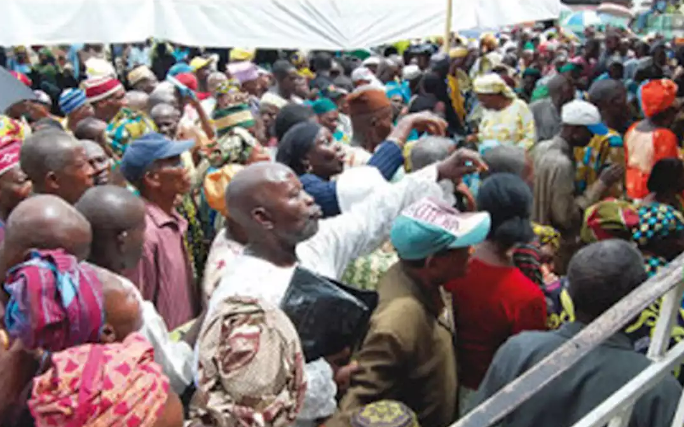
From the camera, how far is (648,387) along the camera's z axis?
5.78 feet

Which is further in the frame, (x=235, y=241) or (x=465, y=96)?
(x=465, y=96)

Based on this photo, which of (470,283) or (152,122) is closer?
(470,283)

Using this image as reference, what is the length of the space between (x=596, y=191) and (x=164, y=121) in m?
3.46

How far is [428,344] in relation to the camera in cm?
277

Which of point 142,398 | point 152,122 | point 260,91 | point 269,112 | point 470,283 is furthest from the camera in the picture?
point 260,91

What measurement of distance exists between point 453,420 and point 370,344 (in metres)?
0.58

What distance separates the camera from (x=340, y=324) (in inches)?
89.5

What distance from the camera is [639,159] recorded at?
5609 mm

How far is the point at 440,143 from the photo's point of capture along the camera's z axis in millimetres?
4471

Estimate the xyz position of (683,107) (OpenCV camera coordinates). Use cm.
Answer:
(366, -114, 784)

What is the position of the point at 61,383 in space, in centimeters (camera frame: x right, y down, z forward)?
(-62, 37, 160)

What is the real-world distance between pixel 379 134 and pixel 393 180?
3.49 ft

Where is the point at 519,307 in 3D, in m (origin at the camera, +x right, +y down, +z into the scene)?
(0.75, 0.40, 3.08)

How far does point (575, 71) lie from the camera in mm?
11749

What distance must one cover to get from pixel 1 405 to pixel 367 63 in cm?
1075

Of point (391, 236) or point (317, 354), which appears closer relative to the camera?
point (317, 354)

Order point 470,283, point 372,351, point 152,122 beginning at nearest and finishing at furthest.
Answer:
point 372,351, point 470,283, point 152,122

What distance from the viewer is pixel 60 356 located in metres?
1.67

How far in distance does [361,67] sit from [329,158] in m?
7.42

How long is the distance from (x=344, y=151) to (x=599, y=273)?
249cm

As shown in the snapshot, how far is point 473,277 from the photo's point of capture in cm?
320

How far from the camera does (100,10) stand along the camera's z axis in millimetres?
6831
